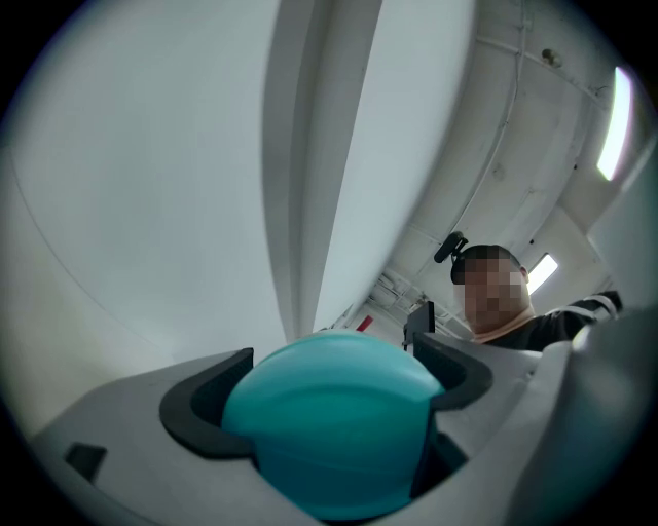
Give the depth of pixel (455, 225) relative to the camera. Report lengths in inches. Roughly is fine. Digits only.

57

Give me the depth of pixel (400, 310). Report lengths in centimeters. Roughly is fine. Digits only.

273

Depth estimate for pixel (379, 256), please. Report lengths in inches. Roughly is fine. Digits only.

58

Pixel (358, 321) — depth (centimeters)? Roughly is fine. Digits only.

274

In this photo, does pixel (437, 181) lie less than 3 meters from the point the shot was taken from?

yep

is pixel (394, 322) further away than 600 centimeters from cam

nope

